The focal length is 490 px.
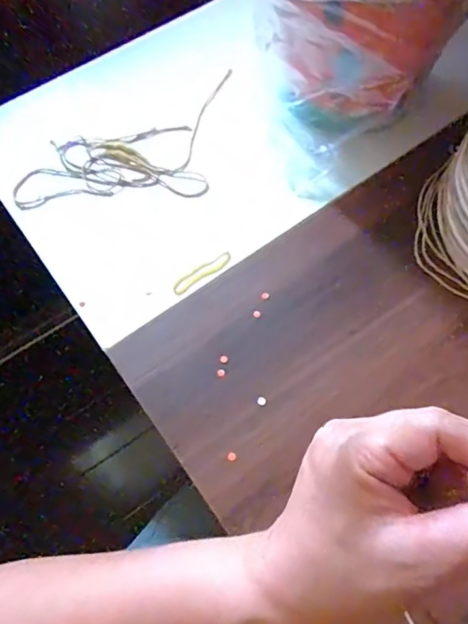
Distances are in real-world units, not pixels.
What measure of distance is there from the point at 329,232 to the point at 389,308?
0.08 m

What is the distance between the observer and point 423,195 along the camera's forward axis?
41.0 centimetres

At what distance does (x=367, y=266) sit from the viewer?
387 millimetres

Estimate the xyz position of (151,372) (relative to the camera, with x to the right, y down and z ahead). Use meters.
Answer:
(-0.059, 0.043, 0.351)

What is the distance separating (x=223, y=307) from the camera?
0.37m

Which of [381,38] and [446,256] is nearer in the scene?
[381,38]

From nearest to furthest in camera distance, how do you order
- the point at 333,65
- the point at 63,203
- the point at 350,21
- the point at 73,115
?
the point at 350,21
the point at 333,65
the point at 63,203
the point at 73,115

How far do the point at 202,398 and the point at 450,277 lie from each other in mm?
210

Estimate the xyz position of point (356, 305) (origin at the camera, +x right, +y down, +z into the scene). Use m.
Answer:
(0.092, -0.005, 0.371)

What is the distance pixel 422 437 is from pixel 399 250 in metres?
0.23

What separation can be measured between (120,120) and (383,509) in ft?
1.77

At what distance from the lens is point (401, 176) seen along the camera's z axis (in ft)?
1.38

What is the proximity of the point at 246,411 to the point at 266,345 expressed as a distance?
0.05 meters

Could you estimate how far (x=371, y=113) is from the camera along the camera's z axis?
0.37m

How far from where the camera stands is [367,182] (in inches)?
16.64

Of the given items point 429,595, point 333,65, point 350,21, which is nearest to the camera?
point 429,595

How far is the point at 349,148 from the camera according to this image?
42.5 cm

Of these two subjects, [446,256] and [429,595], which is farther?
[446,256]

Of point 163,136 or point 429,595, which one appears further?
point 163,136

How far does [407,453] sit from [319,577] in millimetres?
57

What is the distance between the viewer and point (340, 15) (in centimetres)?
32.9

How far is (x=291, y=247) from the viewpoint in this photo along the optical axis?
399 millimetres

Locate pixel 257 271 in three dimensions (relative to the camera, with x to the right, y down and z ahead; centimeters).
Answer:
(1.9, -3.2, 39.0)
